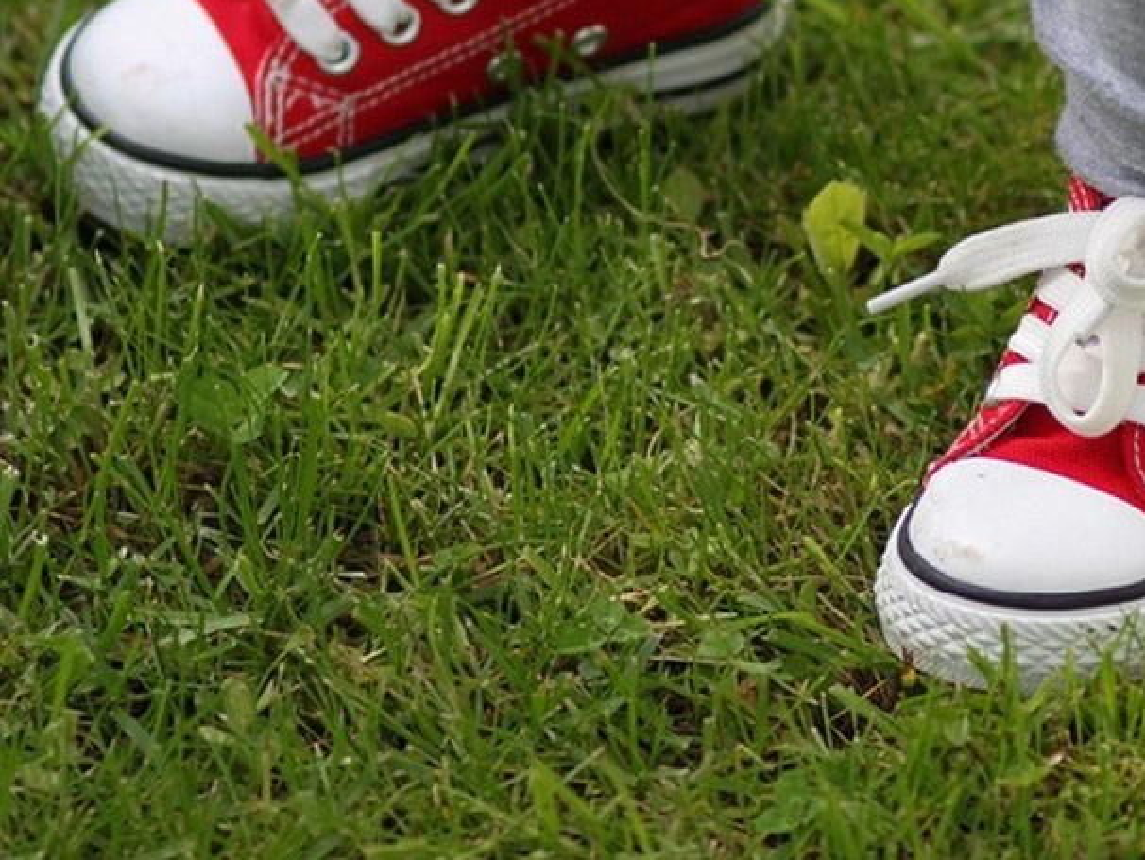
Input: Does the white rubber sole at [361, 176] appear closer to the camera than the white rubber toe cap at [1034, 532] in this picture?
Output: No.
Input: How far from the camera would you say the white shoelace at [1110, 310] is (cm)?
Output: 65.2 cm.
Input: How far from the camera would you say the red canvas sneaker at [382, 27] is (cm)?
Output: 73.7 cm.
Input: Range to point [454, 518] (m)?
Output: 0.682 m.
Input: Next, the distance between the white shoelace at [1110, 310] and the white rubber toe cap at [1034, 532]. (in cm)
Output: 4.1 cm.
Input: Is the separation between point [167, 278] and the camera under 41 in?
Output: Yes.
